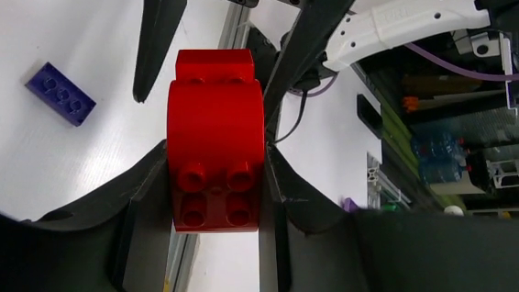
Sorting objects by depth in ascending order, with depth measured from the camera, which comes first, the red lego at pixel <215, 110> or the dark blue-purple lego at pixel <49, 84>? The red lego
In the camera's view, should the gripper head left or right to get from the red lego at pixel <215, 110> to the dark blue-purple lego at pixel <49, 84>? Left
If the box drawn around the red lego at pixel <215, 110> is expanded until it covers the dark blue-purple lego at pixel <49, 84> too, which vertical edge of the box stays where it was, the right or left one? Right
